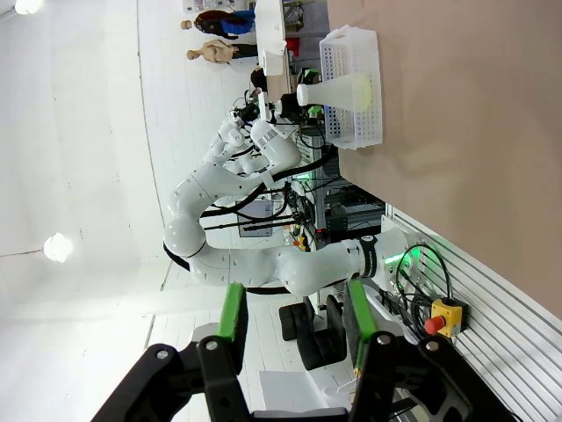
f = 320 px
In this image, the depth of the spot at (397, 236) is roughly eighty-nine centimetres.
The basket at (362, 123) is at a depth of sixty-eight centimetres.
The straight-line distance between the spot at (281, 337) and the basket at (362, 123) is two hundred sixty-two centimetres.
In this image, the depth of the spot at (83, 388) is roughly two hundred twenty-three centimetres.
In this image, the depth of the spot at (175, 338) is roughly three hundred centimetres.
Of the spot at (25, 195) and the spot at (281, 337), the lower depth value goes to the spot at (281, 337).
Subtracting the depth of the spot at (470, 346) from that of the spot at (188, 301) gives two hundred ninety-five centimetres.
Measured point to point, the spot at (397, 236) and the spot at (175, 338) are two hundred eighty-two centimetres apart.
